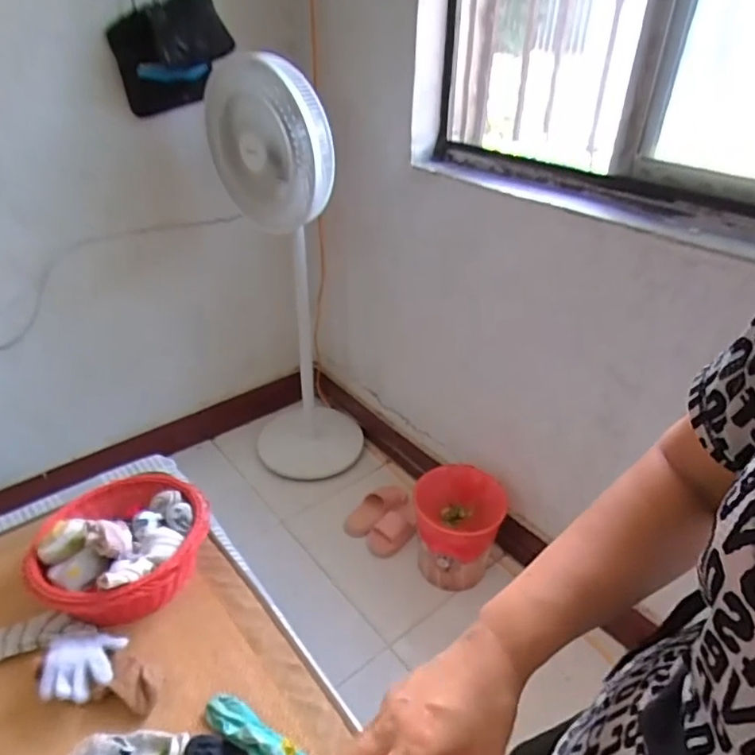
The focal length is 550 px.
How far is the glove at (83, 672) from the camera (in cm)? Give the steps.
Endpoints: (48, 647), (126, 646)
Physical size ≈ 11.3 cm
Size in the image = √((126 − 48)² + (647 − 646)²) = 78 px
Depth = focal length × physical size / size in the image = 550 × 11.3 / 78 = 79.7 cm
